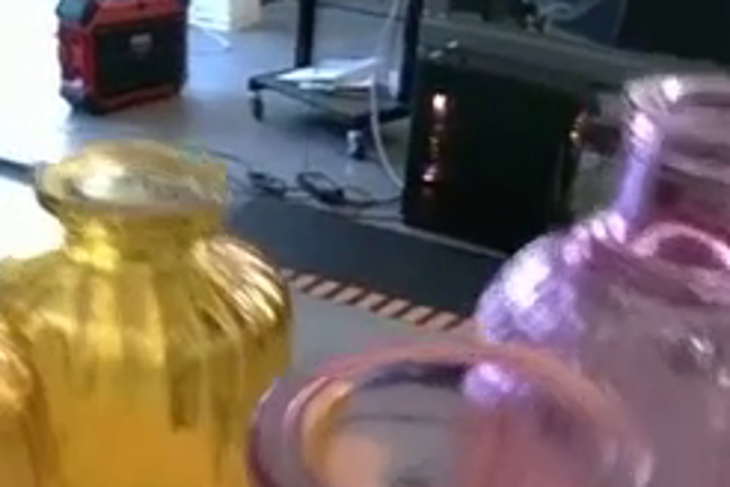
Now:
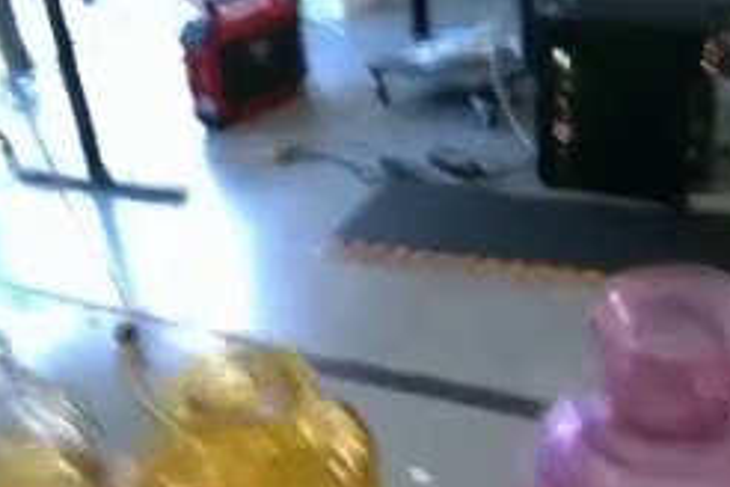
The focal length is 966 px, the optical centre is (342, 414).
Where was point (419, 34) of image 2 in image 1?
[302, 60]
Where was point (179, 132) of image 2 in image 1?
[42, 106]
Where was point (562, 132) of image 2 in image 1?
[431, 173]
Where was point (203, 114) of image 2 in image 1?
[70, 92]
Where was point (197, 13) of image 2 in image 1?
out of view
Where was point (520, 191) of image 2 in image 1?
[383, 225]
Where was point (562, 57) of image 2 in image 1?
[439, 103]
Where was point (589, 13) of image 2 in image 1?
[470, 64]
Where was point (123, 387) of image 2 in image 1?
out of view
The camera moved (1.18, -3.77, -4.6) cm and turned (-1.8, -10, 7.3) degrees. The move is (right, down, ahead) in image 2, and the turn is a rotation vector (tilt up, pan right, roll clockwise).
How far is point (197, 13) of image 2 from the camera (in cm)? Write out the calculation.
Same point in image 1: out of view, so can't triangulate
Depth by eye ≈ 342.8 cm
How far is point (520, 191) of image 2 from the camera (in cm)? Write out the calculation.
Same point in image 1: (383, 225)
Lens distortion: small
With the camera's turn undone = (383, 225) rotated by (1.8, 10, -7.3) degrees = (528, 174)
Disparity in y = 174 − 191 = -17 px
Pixels from centre = 174 − 414 = -240 px
Depth = (focal length × move down − pixels from centre × move ahead) / disparity = (966 × (-3.77) − (-240) × (-4.6)) / (-17) = (-3641.82 − 1104) / (-17) = -4745.82 / (-17) = 279.2 cm
